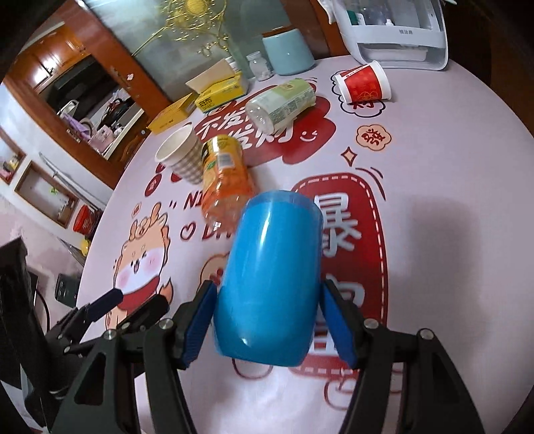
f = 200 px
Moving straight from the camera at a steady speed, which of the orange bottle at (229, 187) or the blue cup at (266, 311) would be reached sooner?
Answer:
the blue cup
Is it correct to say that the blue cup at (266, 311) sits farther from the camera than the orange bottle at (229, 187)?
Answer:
no
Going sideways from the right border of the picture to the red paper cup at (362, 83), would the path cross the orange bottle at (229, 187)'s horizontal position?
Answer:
no
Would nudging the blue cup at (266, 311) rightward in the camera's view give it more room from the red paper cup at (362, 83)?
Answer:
no
